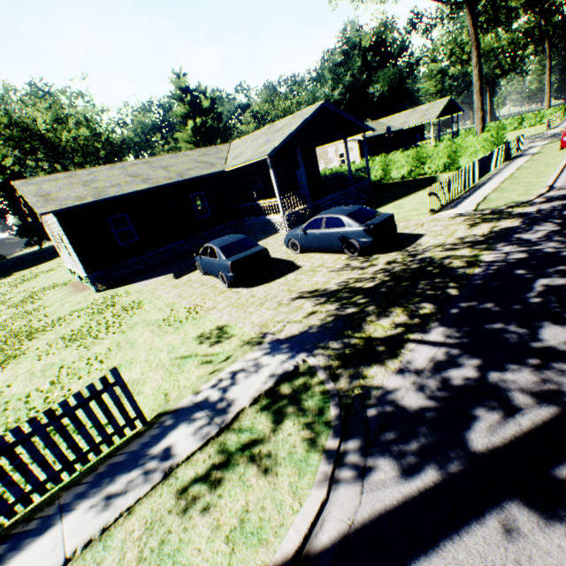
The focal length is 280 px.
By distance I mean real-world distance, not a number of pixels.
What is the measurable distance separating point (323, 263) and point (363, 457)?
25.6ft

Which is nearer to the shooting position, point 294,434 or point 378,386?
point 294,434

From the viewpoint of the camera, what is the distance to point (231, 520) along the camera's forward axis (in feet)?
10.9

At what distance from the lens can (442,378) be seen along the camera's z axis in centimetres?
452

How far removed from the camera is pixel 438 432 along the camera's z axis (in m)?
3.73

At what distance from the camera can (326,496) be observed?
131 inches

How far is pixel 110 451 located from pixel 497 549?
5.33m

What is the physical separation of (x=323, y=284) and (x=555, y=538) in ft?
22.8

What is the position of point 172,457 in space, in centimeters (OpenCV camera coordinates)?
(-168, 267, 432)

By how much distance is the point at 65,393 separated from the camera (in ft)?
22.9

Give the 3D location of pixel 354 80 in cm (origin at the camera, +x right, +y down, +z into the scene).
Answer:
(1329, -3771, 5281)

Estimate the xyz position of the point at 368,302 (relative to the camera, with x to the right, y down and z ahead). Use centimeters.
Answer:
(215, 50, 713)

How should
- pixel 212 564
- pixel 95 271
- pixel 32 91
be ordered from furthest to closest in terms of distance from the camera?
pixel 32 91 > pixel 95 271 > pixel 212 564

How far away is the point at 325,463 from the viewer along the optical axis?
3.64m

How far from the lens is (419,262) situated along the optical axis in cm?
857

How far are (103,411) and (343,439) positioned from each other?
392 cm

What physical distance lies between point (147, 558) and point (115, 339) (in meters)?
7.29

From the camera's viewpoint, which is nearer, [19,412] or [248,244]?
[19,412]

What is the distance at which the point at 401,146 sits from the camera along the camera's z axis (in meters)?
42.4

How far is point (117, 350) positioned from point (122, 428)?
4.06 metres

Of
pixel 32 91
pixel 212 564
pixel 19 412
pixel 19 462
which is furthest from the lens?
pixel 32 91

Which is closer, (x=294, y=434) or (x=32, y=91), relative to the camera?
(x=294, y=434)

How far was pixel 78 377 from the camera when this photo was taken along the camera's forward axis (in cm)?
745
